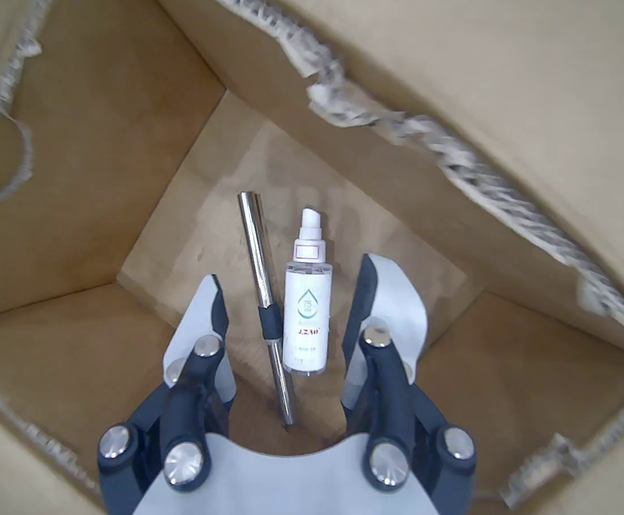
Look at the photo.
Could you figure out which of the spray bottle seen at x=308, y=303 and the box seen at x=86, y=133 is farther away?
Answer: The spray bottle is deeper.
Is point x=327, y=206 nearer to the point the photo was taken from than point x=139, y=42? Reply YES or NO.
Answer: NO
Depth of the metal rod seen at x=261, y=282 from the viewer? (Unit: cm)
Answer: Its depth is about 25.0 cm.
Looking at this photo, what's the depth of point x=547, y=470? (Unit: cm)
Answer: That's 11.6 cm.
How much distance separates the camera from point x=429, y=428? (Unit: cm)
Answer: About 7.2 cm.
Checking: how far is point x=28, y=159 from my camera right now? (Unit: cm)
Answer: Roughly 12.8 cm from the viewpoint.
